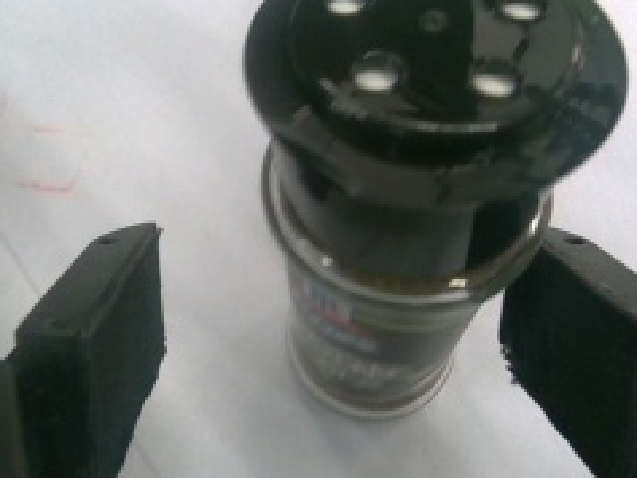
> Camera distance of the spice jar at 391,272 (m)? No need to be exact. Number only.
0.08
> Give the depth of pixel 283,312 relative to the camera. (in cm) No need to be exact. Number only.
16
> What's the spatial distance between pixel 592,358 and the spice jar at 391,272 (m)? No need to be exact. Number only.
0.03
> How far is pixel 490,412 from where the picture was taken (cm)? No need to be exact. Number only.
15
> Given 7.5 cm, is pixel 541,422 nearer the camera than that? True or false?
False.
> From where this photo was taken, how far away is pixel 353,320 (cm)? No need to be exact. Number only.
9
